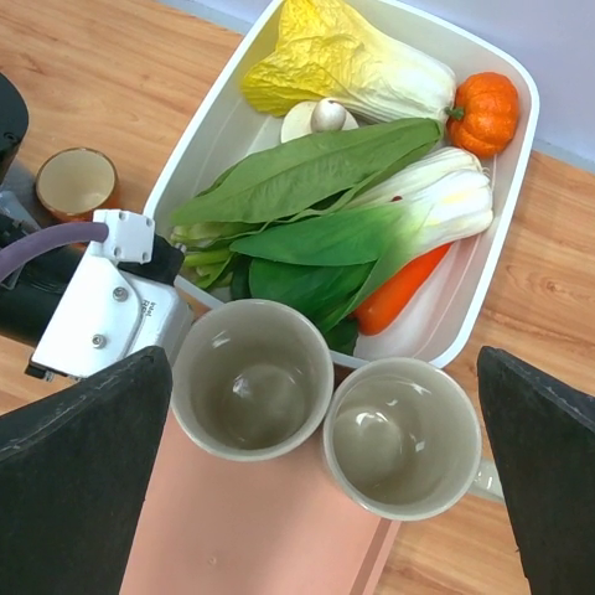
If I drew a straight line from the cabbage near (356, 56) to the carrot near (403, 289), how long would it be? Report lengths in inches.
Going straight from the cabbage near (356, 56) to the carrot near (403, 289) covers 8.5 in.
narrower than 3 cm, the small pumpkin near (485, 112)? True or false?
False
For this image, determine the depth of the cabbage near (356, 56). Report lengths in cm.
The distance between the lens and the cabbage near (356, 56) is 48.2 cm.
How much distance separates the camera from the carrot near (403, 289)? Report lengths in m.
The carrot near (403, 289) appears at a camera distance of 0.462 m.
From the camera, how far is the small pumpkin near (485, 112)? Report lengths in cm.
The small pumpkin near (485, 112) lies at roughly 49.5 cm from the camera.
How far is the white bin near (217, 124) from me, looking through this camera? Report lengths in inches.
The distance from the camera to the white bin near (217, 124) is 18.7 in.
